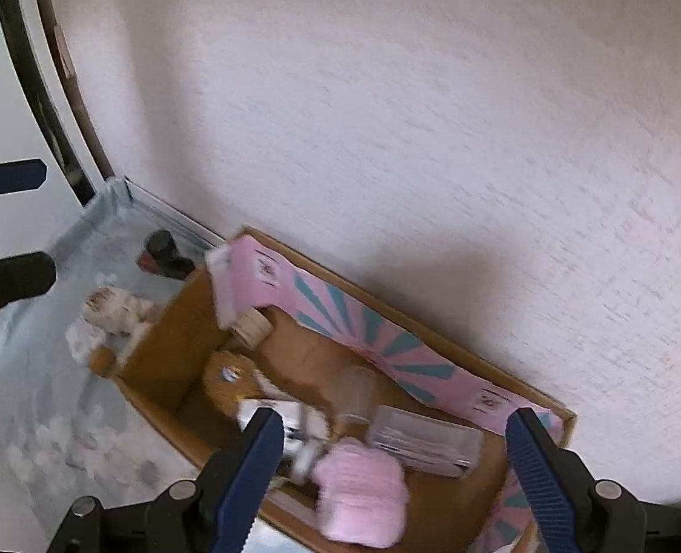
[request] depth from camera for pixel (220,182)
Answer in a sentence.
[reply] Pixel (220,182) lies at roughly 12.1 inches from the camera.
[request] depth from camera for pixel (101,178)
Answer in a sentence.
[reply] Pixel (101,178) lies at roughly 16.1 inches from the camera.
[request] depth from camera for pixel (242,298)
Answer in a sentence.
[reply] Pixel (242,298) lies at roughly 12.9 inches from the camera.
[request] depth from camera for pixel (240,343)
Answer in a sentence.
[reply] Pixel (240,343) lies at roughly 13.7 inches from the camera.
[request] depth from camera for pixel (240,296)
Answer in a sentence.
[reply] Pixel (240,296) lies at roughly 12.9 inches from the camera.
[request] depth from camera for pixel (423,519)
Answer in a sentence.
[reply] Pixel (423,519) lies at roughly 10.1 inches from the camera.
